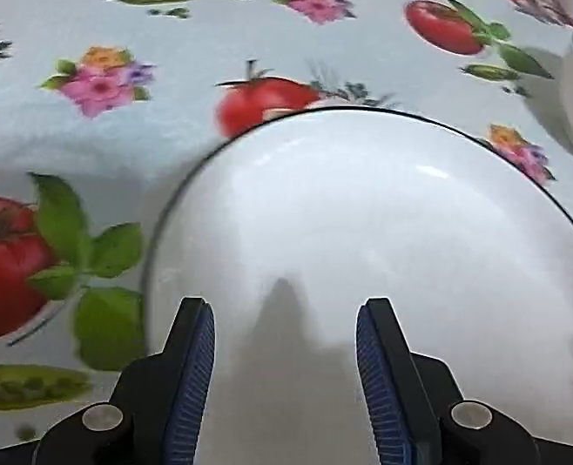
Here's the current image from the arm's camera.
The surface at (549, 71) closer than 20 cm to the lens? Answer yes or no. No
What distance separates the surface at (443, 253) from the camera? 20.5 cm
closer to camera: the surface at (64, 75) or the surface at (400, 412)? The surface at (400, 412)
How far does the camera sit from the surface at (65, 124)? 24.2 cm
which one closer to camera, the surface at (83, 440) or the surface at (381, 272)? The surface at (83, 440)
